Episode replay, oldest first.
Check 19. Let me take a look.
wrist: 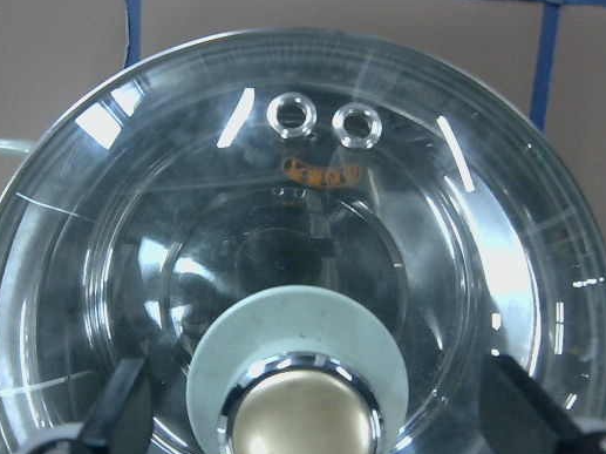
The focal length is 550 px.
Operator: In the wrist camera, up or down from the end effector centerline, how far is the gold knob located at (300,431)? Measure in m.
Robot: Shift 0.007 meters down to line up.
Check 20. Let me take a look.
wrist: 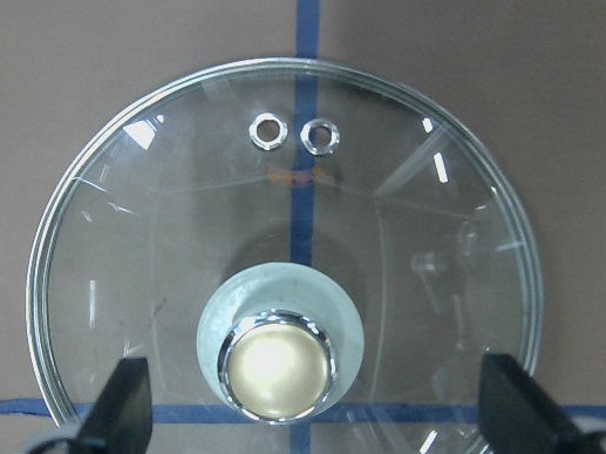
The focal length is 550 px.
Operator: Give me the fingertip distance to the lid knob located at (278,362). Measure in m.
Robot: The fingertips are 0.039 meters from the lid knob located at (278,362).
